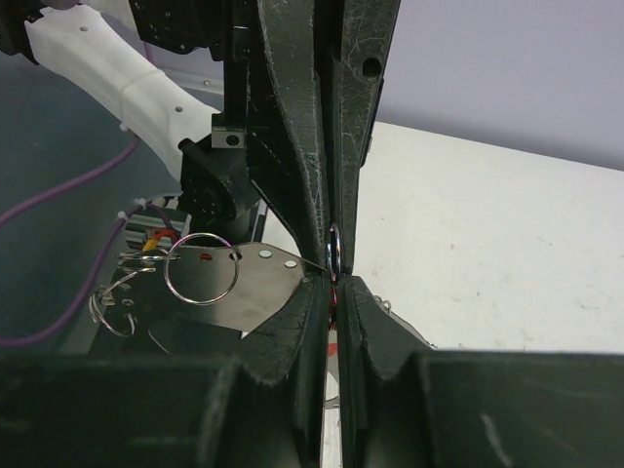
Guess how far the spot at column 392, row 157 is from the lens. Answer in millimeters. 629
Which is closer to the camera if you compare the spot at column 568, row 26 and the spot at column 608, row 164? spot at column 568, row 26
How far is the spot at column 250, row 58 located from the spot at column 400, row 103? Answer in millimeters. 543
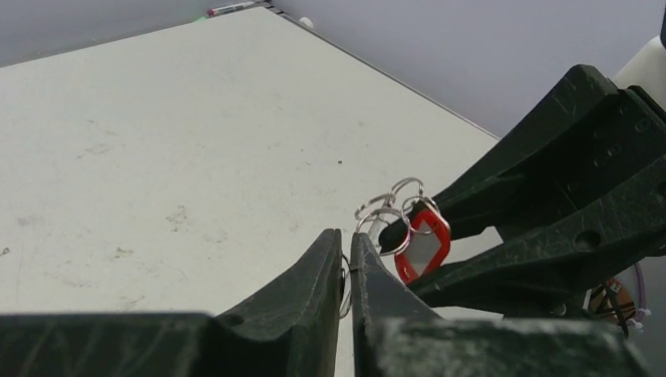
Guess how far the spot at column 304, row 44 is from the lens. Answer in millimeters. 867
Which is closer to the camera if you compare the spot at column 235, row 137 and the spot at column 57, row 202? spot at column 57, row 202
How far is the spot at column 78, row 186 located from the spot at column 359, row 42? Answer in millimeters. 640
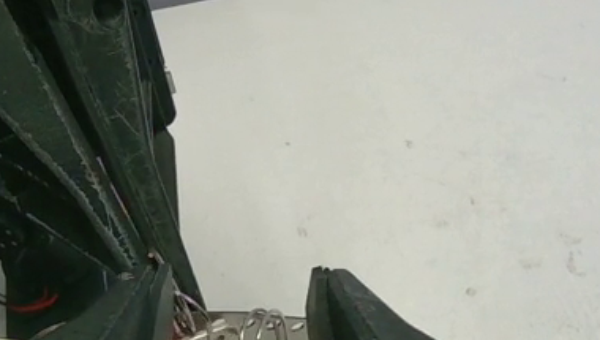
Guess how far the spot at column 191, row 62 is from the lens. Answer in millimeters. 628
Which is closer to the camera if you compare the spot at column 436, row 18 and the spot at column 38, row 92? spot at column 38, row 92
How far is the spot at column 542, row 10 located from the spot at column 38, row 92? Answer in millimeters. 591
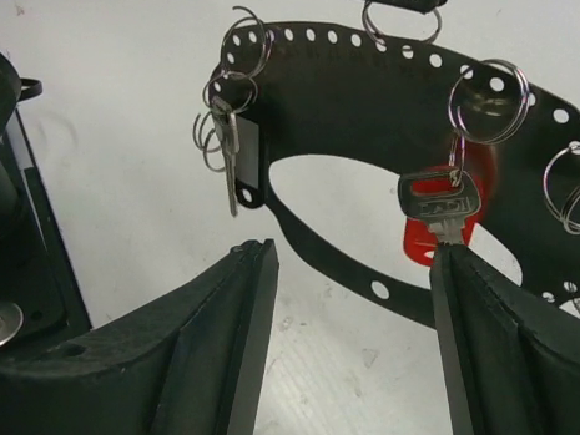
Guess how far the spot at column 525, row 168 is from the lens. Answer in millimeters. 155
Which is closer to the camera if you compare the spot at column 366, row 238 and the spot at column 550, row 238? spot at column 550, row 238
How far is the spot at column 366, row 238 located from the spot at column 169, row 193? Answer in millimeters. 154
